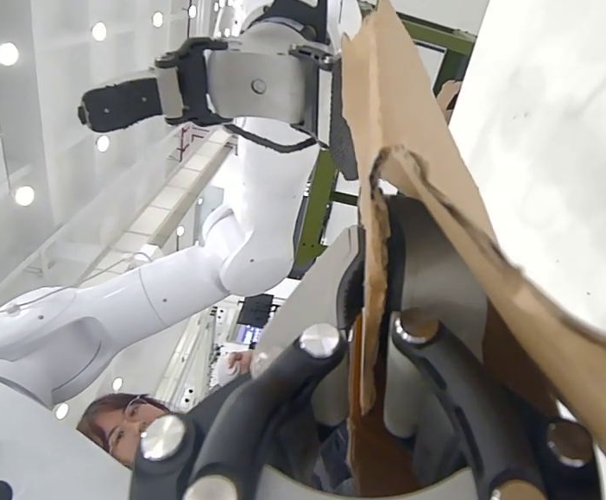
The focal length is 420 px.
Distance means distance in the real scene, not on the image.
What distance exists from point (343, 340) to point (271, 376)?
0.051 feet

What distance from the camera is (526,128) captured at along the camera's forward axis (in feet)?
1.183

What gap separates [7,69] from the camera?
4.758 meters

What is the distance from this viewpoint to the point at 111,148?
6.500 m

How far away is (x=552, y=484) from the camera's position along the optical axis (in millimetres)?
60

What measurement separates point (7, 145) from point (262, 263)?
19.073 feet

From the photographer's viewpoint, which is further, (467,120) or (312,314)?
(467,120)

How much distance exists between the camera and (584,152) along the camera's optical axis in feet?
0.878

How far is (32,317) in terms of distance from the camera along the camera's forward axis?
0.544 m

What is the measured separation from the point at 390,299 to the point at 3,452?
1.410 ft

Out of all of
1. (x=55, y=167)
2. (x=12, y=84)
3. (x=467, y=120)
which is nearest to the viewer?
(x=467, y=120)

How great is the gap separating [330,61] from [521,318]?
184 millimetres

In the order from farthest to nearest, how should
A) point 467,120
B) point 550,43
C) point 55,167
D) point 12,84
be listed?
point 55,167
point 12,84
point 467,120
point 550,43

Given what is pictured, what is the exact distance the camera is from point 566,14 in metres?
0.307

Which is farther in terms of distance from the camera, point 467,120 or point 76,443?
point 467,120

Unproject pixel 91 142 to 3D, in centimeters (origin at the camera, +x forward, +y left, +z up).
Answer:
(608.8, 292.4, 148.7)

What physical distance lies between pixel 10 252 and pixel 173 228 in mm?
1991

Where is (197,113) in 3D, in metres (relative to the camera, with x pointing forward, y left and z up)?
(0.245, 0.062, 0.079)

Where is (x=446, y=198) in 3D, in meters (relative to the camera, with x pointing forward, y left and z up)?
(0.091, -0.032, 0.012)

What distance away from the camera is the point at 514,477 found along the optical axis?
5.8 centimetres

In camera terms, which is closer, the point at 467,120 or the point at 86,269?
the point at 467,120

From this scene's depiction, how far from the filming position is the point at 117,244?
6.531 meters

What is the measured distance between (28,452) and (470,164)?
0.540 meters
